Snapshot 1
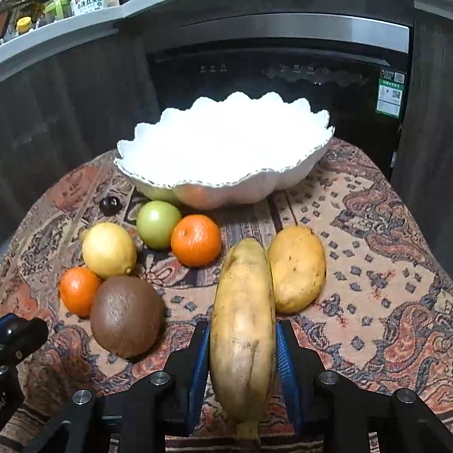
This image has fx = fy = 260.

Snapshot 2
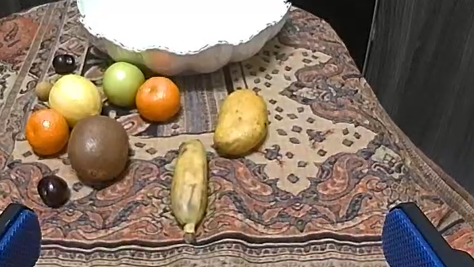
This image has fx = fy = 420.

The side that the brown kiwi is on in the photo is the left.
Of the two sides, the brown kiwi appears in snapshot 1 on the left.
